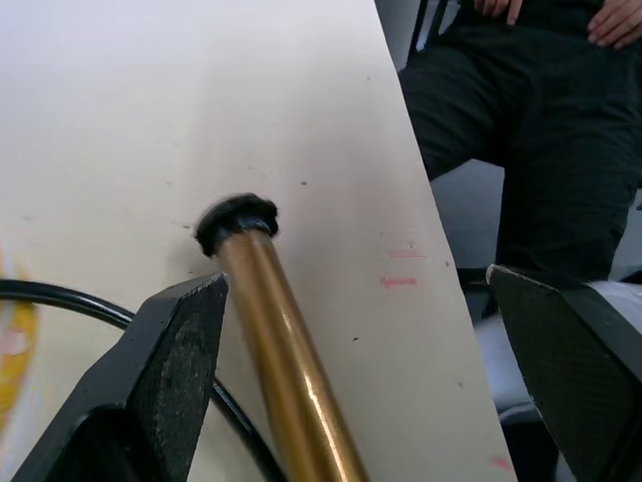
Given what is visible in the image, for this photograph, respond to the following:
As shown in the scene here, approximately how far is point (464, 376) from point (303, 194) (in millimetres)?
144

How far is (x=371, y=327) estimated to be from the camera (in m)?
0.21

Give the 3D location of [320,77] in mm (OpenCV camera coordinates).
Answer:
(1, -141, 339)

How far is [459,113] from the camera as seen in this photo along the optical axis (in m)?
0.65

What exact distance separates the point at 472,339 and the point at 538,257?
0.48 m

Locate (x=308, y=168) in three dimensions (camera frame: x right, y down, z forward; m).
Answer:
(-0.008, -0.050, 0.275)

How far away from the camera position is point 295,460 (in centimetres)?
14.6

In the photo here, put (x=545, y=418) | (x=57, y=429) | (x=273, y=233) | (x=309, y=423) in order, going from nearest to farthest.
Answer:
1. (x=57, y=429)
2. (x=545, y=418)
3. (x=309, y=423)
4. (x=273, y=233)

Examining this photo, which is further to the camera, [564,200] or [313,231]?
[564,200]

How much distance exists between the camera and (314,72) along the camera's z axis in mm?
343

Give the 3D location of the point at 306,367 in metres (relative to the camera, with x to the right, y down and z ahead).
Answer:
(-0.006, 0.052, 0.164)

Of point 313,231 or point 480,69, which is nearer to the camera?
point 313,231

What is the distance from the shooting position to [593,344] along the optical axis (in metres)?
0.07

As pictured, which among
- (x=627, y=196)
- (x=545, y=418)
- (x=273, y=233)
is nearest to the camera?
(x=545, y=418)

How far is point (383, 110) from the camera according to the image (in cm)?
32.1

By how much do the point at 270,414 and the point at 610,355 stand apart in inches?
5.09

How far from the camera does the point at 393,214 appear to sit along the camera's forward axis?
0.26m

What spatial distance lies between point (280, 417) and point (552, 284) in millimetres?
115

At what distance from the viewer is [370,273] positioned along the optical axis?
22.9 centimetres

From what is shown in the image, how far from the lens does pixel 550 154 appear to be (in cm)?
62.3

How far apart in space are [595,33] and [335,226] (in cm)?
64.7

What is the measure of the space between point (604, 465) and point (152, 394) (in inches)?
2.94
